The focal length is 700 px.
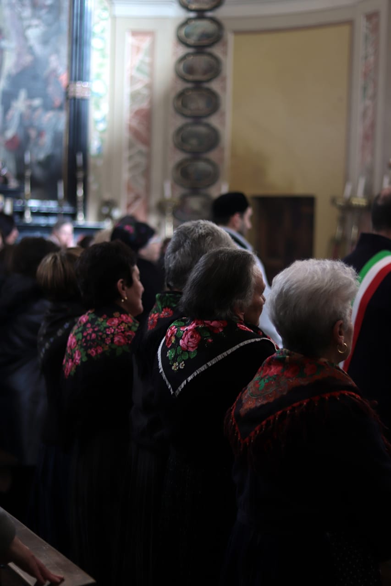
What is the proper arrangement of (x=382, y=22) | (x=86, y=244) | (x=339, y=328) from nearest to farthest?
(x=339, y=328) < (x=86, y=244) < (x=382, y=22)

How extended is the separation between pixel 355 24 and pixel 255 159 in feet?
7.62

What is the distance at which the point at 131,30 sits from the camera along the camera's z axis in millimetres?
10711

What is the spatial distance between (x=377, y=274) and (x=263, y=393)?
1601mm

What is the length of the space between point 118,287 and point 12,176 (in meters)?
7.90

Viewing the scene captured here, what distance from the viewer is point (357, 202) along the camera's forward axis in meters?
9.28

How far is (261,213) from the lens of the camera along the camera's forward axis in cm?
1066

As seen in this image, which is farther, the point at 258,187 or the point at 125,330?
the point at 258,187

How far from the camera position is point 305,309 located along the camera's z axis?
5.53ft

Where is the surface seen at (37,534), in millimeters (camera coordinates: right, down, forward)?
(-725, 1109, 3199)

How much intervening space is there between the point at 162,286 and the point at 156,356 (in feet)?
4.46

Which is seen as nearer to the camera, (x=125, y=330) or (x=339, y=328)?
(x=339, y=328)

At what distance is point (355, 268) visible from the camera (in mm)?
3305

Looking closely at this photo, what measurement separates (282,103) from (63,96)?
3.29 metres

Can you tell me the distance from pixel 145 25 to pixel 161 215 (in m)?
2.92

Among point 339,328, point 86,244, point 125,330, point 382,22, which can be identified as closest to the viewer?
point 339,328

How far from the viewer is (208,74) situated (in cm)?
1051

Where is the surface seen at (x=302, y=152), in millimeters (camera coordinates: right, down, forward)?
(1576, -2073, 10273)

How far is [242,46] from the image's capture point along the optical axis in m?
10.5

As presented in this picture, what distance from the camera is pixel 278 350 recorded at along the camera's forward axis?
177cm

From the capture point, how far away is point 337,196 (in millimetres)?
9945

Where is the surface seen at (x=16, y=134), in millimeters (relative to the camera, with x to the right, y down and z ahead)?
(-2671, -2360, 10375)
